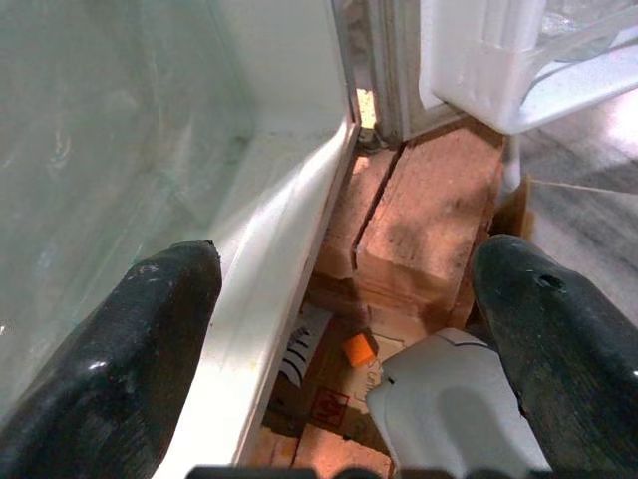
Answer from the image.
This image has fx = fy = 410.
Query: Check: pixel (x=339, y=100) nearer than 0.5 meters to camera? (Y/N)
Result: Y
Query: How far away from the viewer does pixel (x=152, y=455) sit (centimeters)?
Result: It's 6.8 centimeters away.
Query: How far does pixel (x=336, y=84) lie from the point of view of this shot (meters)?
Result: It's about 0.325 meters away.
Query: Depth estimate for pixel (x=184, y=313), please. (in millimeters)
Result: Roughly 77 millimeters.
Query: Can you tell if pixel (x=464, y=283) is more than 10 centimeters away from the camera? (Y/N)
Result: Y
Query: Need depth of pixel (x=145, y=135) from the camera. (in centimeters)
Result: Its depth is about 26.2 centimeters.
